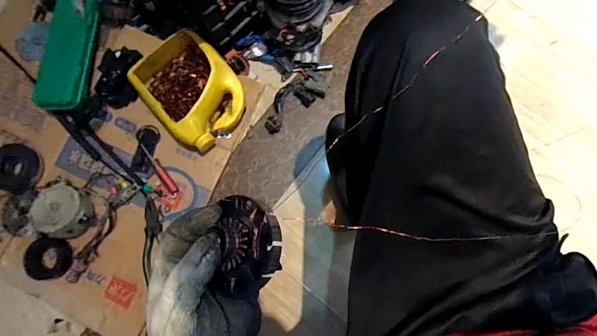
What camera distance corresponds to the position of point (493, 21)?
0.81m

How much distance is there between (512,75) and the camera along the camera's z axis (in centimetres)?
80.2

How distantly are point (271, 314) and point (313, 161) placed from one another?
0.34 metres

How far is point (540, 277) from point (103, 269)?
0.81 metres

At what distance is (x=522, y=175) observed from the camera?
1.141ft

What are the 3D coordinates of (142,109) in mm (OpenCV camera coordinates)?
(-379, -143, 871)

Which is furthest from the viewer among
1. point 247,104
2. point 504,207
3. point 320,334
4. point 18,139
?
point 18,139

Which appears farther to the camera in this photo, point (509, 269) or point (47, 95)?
point (47, 95)

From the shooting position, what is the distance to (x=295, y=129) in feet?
2.71

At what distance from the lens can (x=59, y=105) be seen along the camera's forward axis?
88.0 centimetres

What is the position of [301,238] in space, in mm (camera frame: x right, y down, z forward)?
(8, 154, 778)

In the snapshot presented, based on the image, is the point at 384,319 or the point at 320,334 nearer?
the point at 384,319

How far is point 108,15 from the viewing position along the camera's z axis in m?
0.90

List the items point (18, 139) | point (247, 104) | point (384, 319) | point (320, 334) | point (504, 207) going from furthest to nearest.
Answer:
point (18, 139)
point (247, 104)
point (320, 334)
point (384, 319)
point (504, 207)

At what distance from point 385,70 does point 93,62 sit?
0.83 meters

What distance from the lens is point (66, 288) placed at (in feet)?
2.38

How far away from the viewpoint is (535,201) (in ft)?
1.15

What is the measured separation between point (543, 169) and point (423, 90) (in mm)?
599

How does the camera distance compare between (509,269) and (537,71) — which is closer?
(509,269)

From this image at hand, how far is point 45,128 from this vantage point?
3.008 feet

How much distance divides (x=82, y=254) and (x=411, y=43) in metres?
0.79

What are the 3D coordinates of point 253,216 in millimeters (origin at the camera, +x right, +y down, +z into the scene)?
(-35, 38, 282)

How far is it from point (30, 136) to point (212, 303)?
0.91 meters
